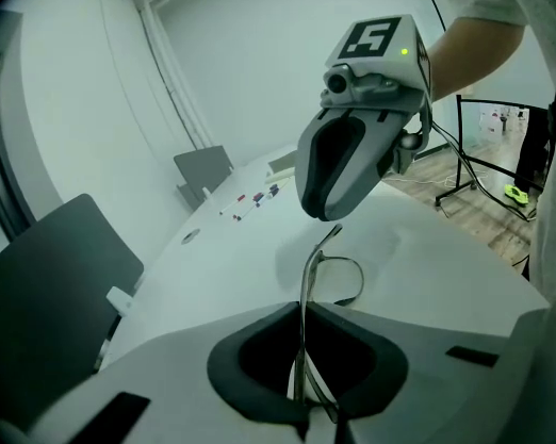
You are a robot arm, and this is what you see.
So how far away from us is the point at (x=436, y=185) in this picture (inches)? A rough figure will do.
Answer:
46
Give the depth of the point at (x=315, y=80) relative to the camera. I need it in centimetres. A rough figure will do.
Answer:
116
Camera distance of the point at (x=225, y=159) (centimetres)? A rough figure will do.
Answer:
135
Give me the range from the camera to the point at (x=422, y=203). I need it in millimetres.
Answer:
180
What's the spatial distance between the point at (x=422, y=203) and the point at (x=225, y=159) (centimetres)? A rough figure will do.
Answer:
145
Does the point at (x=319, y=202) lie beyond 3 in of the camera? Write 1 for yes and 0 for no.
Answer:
1
